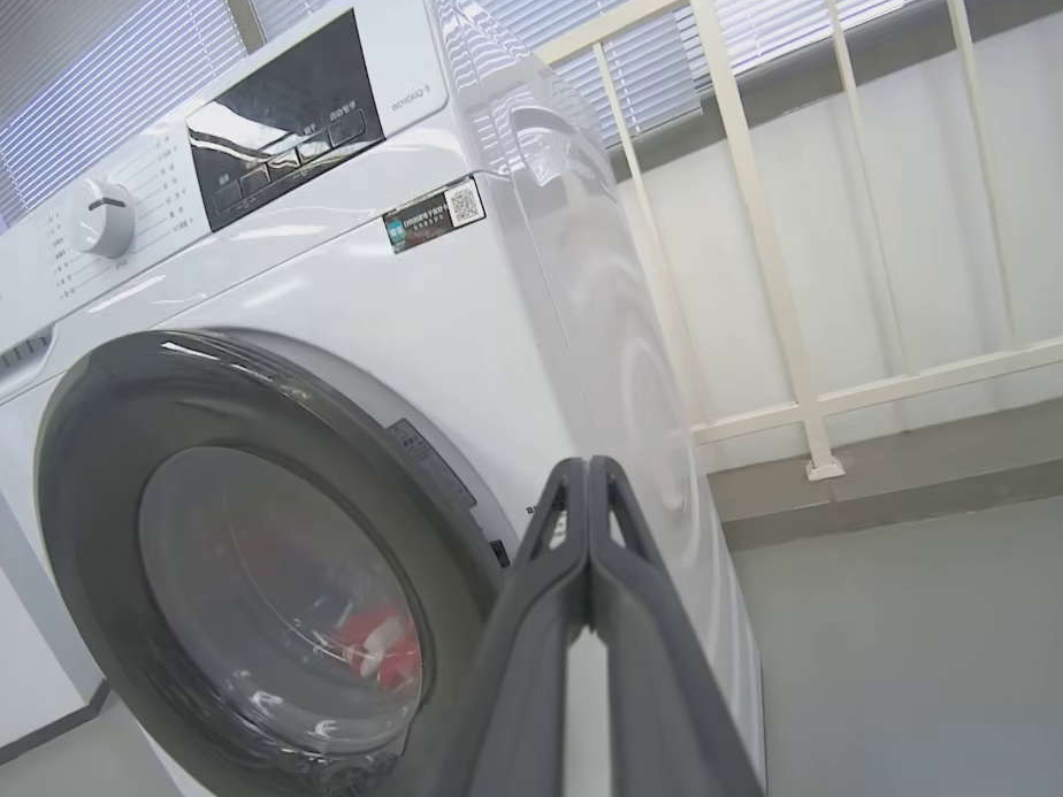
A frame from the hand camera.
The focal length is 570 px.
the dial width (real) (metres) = 0.045
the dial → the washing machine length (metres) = 0.210
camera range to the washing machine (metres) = 0.363
